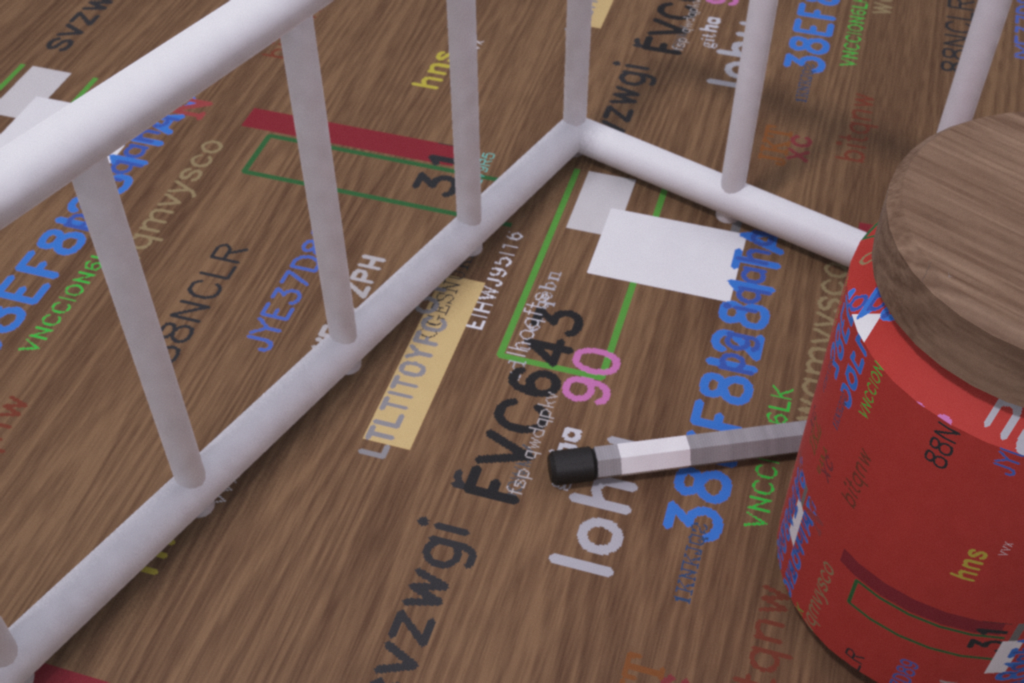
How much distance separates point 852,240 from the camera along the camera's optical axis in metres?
0.32

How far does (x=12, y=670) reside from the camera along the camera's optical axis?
24.0 cm

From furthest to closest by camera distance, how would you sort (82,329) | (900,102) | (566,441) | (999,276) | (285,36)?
(900,102) → (82,329) → (566,441) → (285,36) → (999,276)

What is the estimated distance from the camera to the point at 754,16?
29.5 cm

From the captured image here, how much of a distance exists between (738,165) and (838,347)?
0.12m

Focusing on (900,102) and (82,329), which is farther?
(900,102)

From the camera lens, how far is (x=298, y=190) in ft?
1.16

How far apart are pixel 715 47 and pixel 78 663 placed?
0.27m

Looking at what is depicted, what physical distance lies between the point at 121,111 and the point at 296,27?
0.145ft

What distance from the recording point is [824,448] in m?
0.22

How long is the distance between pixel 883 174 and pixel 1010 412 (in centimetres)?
18.5

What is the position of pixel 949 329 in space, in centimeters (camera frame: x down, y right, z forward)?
(-0.2, 6.5, 18.2)

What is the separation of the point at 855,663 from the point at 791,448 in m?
0.06

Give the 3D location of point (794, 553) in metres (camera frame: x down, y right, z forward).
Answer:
(0.043, 0.057, 0.248)

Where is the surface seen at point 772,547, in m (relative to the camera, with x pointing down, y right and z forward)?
(0.045, 0.057, 0.270)

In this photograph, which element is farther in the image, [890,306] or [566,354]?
[566,354]

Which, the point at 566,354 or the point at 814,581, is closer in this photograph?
the point at 814,581

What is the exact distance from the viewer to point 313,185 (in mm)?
260

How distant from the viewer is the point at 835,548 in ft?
0.75

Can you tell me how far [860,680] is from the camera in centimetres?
24.8

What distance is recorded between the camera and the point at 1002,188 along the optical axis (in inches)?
7.66

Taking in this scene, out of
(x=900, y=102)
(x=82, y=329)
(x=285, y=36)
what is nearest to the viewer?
(x=285, y=36)

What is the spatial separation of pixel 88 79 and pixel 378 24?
96mm
